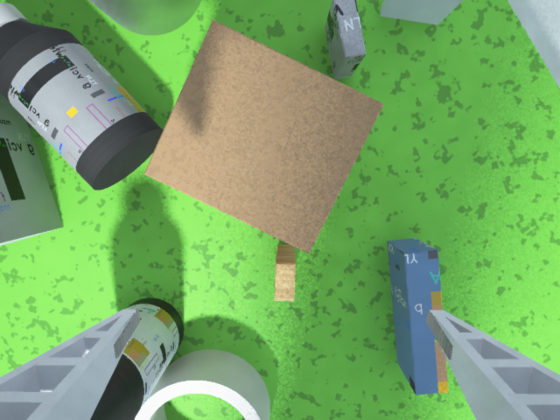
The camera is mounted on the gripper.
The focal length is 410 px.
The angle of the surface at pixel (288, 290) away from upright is 90°.
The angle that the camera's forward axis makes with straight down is 6°.
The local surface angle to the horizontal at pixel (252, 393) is 90°.
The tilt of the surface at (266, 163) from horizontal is 0°.
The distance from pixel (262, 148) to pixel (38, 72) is 14.8 cm.
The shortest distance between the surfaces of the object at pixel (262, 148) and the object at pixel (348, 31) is 2.2 cm.
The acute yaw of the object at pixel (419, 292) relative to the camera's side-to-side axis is 84°.
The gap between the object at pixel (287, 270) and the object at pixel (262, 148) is 1.4 cm.
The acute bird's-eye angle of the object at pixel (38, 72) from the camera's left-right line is 47°.
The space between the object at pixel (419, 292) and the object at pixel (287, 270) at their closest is 7.0 cm.
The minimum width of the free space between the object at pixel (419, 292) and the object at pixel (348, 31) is 12.5 cm.
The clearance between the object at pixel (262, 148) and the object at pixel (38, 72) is 2.1 cm.
